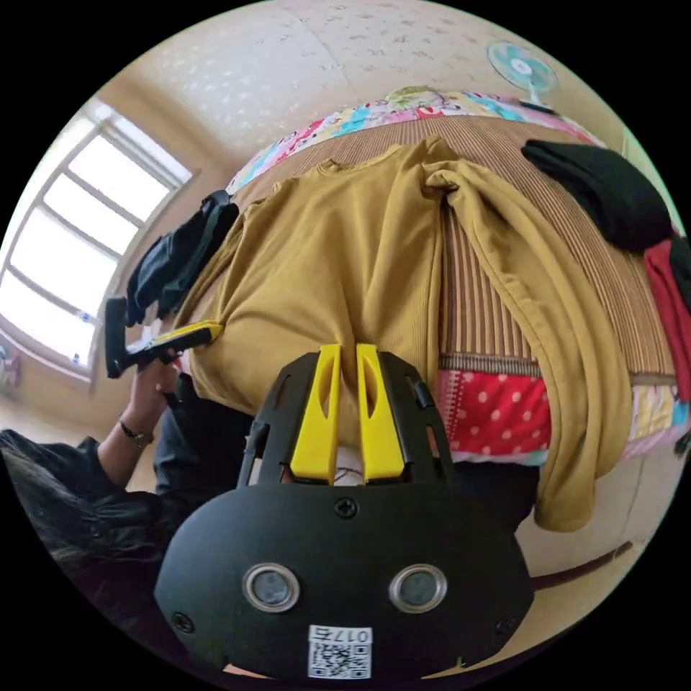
### Please tell me the depth of the surface at x=391, y=469 as seen from the camera. Measure in mm.
61 millimeters.

### Please tell me the depth of the surface at x=507, y=307 as seen from the camera. Measure in mm.
140 millimeters.

### Estimate the distance from the camera to the surface at x=450, y=371. Measure in mm.
156 millimeters.

### What's the distance to the surface at x=378, y=450 from the camera position in mm?
66 millimeters.

### how far apart the surface at x=378, y=450 and the surface at x=175, y=301
Measure in mm.
675 millimeters.

### The surface at x=476, y=433 closer than the surface at x=199, y=262? (yes/no)
Yes.

### What's the z-distance of the surface at x=175, y=301 from the camera in mm?
462 millimeters.

